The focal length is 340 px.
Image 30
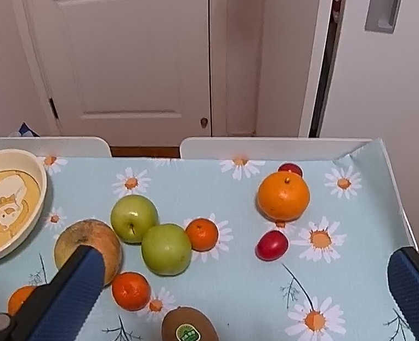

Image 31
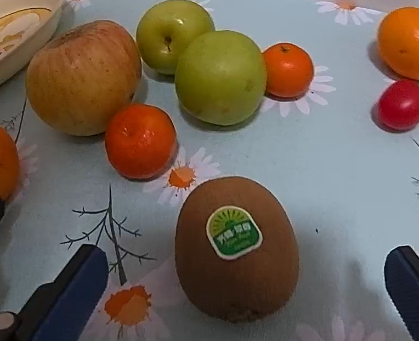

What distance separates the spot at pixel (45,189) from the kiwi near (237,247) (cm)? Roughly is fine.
13 centimetres.
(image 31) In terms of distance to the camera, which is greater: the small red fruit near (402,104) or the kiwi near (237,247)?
The small red fruit.
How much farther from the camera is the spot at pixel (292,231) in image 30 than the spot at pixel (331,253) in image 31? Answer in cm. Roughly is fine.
24 centimetres.
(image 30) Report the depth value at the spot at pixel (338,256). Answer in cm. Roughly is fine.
35 centimetres.
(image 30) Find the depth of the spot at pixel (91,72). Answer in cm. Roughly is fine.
134 centimetres.
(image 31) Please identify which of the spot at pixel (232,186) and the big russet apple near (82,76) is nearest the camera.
The spot at pixel (232,186).
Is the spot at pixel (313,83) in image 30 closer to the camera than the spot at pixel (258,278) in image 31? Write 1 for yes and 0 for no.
0
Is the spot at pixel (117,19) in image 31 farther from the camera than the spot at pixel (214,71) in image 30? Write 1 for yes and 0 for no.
0
